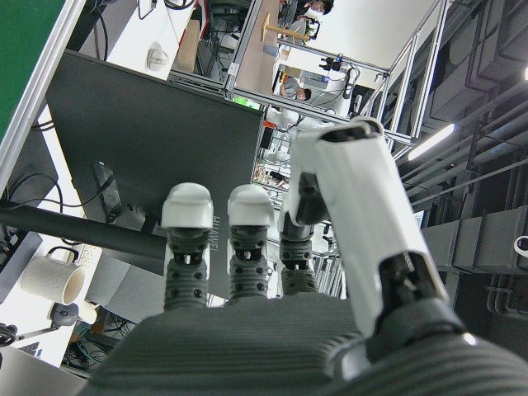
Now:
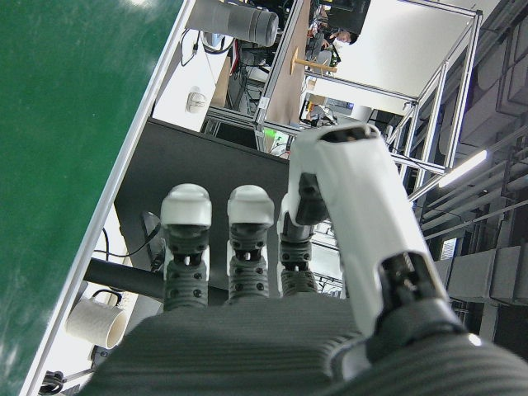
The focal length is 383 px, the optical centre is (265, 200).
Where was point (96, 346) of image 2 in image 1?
[55, 305]
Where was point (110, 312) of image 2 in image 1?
[66, 268]
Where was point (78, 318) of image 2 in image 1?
[33, 274]
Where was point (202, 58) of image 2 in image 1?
[162, 12]
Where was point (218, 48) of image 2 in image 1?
[180, 3]
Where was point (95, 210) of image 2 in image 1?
[11, 123]
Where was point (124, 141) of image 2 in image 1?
[42, 55]
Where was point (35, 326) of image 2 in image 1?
out of view
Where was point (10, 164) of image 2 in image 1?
out of view
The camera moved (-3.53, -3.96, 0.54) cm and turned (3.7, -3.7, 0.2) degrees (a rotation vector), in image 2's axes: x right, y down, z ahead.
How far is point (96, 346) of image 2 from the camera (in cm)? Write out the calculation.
Same point in image 1: (55, 305)
Lens distortion: small
With the camera's turn undone = (55, 305) rotated by (-3.7, 3.7, -0.2) degrees = (83, 329)
Shift in y = 329 - 346 = -17 px
Pixels from centre = 329 - 200 = 129 px
Depth = (focal length * move down - pixels from centre * move ahead) / shift = (383 * (-3.96) - 129 * 0.54) / (-17) = (-1516.68 - 69.66) / (-17) = -1586.34 / (-17) = 93.3 cm
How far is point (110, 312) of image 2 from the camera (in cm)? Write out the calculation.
Same point in image 1: (66, 268)
Lens distortion: small
With the camera's turn undone = (66, 268) rotated by (-3.7, 3.7, -0.2) degrees = (94, 292)
Shift in y = 292 - 312 = -20 px
Pixels from centre = 292 - 200 = 92 px
Depth = (focal length * move down - pixels from centre * move ahead) / shift = (383 * (-3.96) - 92 * 0.54) / (-20) = (-1516.68 - 49.68) / (-20) = -1566.36 / (-20) = 78.3 cm
